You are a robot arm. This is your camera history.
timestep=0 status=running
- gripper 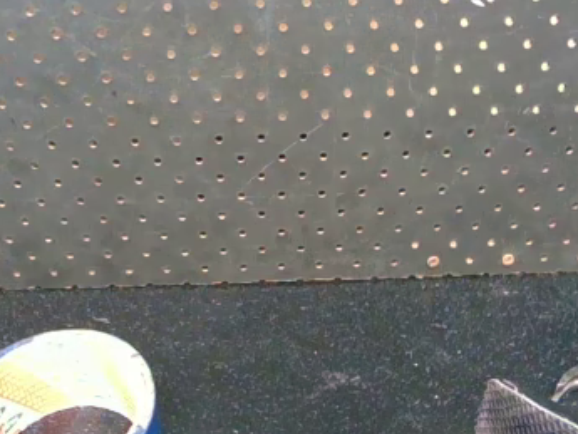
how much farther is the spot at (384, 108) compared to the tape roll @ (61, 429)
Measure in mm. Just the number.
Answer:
69
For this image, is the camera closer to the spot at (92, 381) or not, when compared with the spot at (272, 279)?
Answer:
Yes.
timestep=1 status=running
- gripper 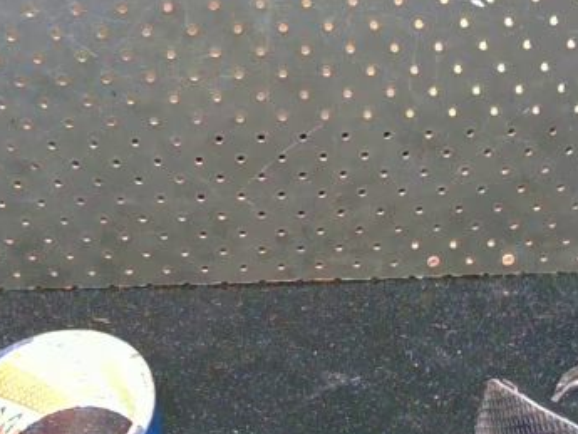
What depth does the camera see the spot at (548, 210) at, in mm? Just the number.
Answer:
382
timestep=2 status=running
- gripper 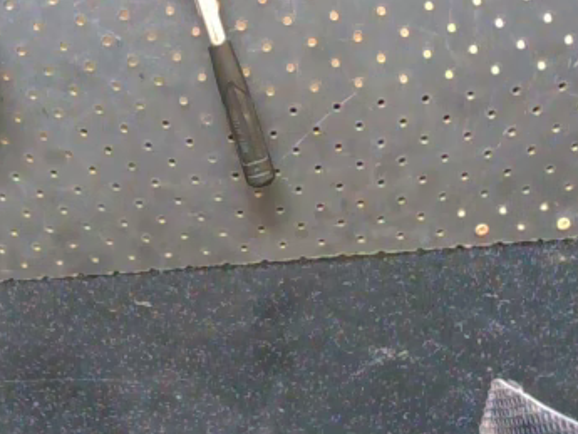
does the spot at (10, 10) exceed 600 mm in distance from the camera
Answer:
No.
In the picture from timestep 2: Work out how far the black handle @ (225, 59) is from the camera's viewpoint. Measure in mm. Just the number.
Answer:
310
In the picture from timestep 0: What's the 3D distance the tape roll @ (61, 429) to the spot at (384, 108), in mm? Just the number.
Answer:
256
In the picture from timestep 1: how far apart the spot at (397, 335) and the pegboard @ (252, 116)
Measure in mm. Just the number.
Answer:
161
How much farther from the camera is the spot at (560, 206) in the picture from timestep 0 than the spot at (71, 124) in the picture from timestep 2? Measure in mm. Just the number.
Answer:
51
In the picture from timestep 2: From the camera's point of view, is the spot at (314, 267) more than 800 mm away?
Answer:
No.
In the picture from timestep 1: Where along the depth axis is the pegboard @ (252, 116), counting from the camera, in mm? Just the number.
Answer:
333
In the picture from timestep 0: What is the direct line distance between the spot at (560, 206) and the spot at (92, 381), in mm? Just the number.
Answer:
313
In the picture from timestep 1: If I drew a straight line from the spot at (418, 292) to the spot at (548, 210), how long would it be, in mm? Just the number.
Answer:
101
